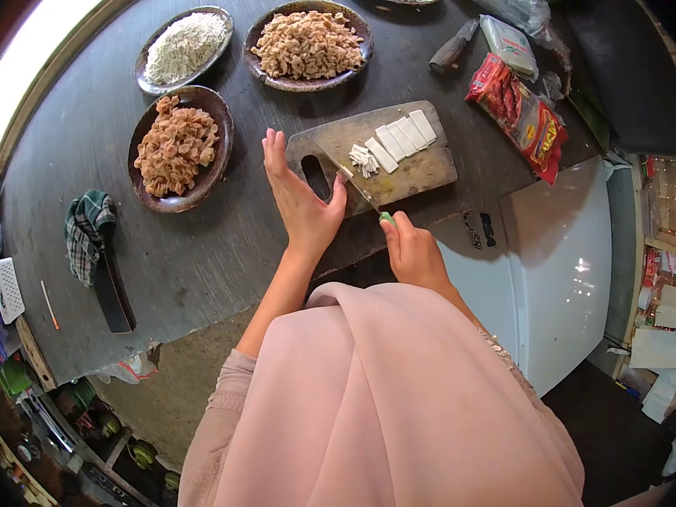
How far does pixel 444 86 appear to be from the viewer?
0.33 m

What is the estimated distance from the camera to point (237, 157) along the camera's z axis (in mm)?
332

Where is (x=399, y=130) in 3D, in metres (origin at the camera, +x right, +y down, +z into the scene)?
(0.085, -0.172, 0.327)

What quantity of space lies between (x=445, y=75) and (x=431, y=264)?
0.32 meters

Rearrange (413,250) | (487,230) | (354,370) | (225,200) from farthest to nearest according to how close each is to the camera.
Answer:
(487,230)
(225,200)
(413,250)
(354,370)

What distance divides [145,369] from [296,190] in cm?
170.9

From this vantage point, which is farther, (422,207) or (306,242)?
(422,207)

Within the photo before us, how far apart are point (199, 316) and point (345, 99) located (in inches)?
15.99

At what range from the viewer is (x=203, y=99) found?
0.29 metres

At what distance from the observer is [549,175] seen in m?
0.36

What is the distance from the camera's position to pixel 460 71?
324 mm

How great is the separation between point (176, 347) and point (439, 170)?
5.809 ft

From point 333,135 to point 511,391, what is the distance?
1.117 feet

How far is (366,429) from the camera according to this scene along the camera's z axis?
0.435 feet

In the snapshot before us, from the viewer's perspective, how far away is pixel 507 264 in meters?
0.57

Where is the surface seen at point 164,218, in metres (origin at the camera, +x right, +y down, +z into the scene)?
(-0.272, -0.057, 0.338)

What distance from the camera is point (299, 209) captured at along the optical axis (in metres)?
0.30

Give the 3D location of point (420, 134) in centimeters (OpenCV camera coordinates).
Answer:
(11.7, -17.1, 33.0)

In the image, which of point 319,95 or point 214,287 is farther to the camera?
point 214,287

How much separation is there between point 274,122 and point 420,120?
208 millimetres

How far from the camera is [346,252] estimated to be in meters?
0.38

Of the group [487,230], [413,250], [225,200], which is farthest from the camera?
[487,230]

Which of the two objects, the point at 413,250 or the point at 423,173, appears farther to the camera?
the point at 423,173
